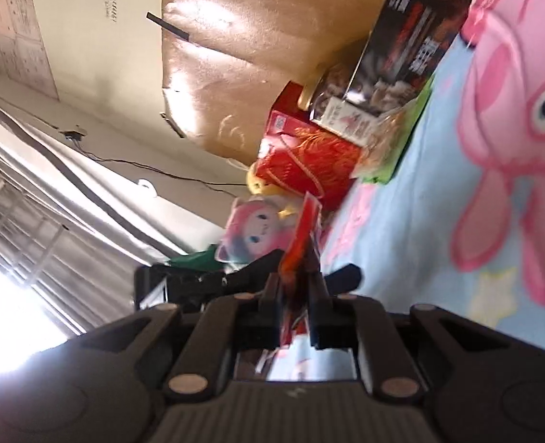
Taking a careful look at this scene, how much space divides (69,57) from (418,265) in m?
1.139

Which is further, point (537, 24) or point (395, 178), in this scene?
point (395, 178)

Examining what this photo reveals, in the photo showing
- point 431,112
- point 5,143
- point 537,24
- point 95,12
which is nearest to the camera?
point 537,24

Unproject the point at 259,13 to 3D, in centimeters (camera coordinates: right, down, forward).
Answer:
(-2.9, -38.3, 58.5)

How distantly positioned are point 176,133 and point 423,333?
3.306ft

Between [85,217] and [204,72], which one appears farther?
[85,217]

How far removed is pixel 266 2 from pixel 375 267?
528mm

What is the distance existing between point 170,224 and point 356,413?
3.929 feet

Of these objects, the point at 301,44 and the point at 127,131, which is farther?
the point at 127,131

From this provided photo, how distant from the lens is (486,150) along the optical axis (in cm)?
15.1

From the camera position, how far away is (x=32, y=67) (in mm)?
1020

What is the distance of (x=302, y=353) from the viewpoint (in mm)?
373

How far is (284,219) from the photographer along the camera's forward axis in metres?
0.782

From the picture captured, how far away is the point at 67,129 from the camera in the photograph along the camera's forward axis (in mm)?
1061

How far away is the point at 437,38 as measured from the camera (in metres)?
0.307

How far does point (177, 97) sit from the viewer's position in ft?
2.843

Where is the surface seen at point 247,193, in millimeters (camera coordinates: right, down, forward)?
(-76, -84, 1083)

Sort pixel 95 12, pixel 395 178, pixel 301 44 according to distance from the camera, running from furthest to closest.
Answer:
pixel 95 12
pixel 301 44
pixel 395 178

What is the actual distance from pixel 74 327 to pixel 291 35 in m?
2.115

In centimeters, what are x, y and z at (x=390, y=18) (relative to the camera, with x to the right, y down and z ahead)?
(12.2, -21.1, 31.6)

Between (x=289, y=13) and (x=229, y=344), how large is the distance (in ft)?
2.070

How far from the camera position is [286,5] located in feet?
1.809

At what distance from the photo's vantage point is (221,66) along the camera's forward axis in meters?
0.728
